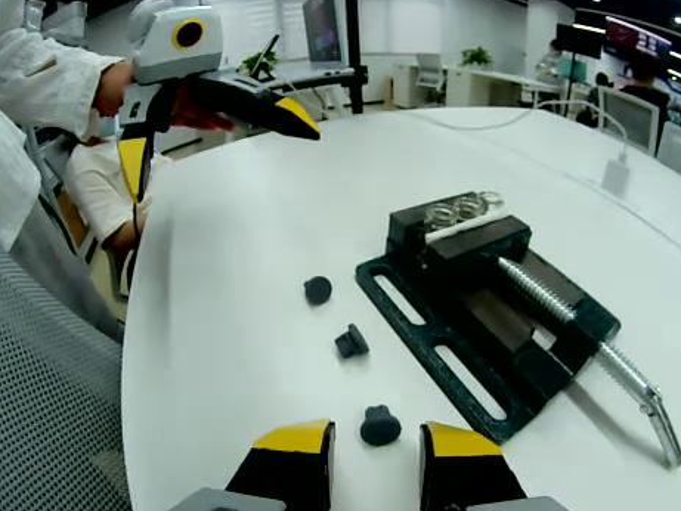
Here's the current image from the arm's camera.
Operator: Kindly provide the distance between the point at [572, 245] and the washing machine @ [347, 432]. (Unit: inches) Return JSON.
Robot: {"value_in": null}
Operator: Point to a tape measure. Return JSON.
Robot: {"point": null}
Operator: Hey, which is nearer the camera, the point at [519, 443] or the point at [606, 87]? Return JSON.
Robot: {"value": "point at [519, 443]"}
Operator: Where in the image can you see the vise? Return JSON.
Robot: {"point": [500, 312]}
